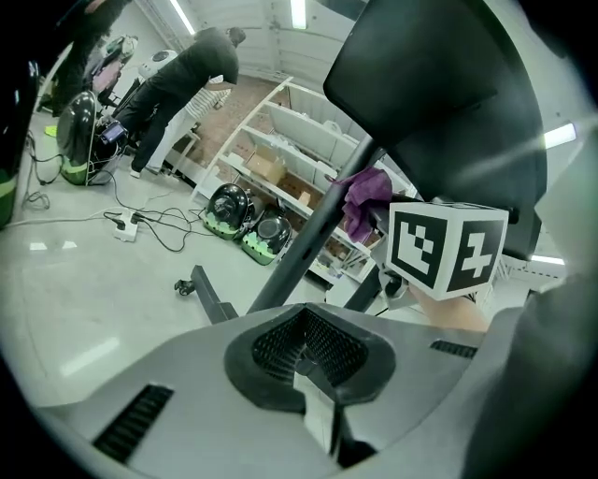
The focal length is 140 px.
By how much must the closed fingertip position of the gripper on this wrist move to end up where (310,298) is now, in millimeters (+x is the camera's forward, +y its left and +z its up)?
(919, -60, -432)

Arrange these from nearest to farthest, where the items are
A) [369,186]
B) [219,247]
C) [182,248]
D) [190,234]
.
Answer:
1. [369,186]
2. [182,248]
3. [190,234]
4. [219,247]

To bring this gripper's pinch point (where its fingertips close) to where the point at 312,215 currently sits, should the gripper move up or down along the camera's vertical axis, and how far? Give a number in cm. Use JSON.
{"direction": "up", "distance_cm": 8.7}

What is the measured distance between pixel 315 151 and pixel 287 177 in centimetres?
55.6

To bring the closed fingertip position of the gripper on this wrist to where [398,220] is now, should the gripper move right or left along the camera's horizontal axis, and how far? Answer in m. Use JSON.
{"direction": "right", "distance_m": 0.073}

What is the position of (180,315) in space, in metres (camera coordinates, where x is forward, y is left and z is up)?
(0.303, 0.352, -0.233)

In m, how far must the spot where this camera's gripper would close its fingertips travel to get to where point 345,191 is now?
0.180

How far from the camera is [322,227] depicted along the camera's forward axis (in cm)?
22.4

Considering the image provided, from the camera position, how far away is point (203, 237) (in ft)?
2.739

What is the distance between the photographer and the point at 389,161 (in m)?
1.635

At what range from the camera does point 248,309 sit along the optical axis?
20.93 inches

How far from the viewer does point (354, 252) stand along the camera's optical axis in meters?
1.848

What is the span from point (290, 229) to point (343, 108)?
101.0cm

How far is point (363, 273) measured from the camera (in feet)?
4.283

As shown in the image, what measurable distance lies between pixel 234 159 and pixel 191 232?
983 millimetres

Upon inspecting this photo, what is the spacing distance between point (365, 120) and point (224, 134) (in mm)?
2749

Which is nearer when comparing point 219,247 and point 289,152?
point 219,247

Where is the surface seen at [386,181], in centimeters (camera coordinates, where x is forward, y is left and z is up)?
(17.8, -12.1, 7.7)

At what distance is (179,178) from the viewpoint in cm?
191.0

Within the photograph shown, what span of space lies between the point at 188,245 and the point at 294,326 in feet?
2.652

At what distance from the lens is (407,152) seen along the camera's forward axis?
0.187m

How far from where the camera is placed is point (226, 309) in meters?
0.293

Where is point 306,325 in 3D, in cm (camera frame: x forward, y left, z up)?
(9.9, -0.3, -6.9)

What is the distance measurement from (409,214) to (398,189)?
174.1 centimetres

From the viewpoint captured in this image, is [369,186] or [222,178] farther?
[222,178]

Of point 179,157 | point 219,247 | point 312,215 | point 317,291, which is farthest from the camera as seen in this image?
point 179,157

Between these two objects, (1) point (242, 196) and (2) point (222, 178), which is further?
(2) point (222, 178)
